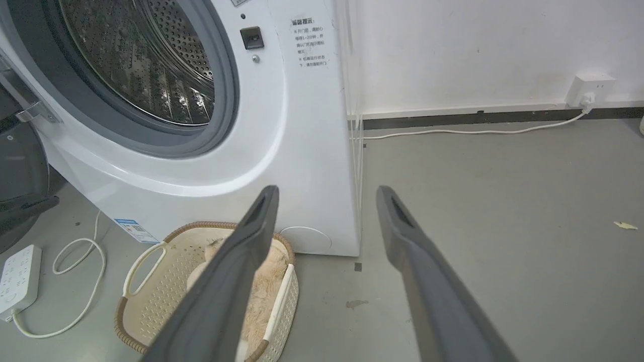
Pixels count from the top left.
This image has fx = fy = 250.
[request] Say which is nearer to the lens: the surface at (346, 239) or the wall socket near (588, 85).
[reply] surface at (346, 239)
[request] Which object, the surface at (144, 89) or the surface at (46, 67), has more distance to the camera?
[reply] surface at (144, 89)
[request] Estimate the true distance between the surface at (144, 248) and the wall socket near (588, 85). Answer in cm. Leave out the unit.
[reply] 139.2
